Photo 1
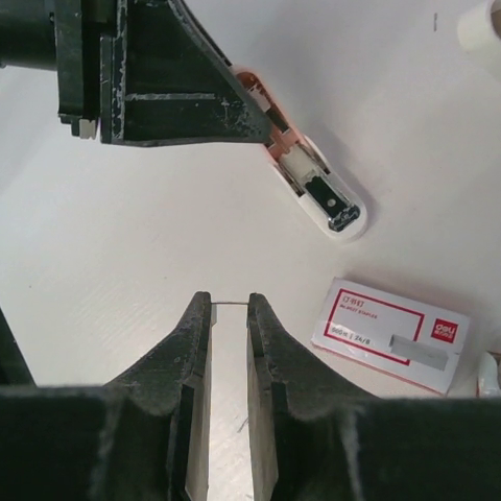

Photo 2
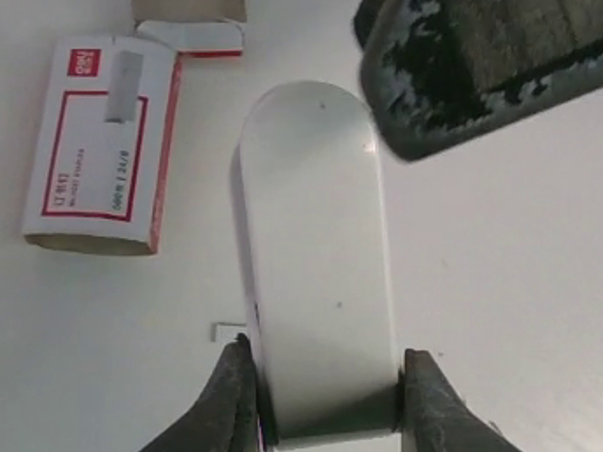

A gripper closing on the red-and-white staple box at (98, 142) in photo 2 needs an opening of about 4.0 cm.
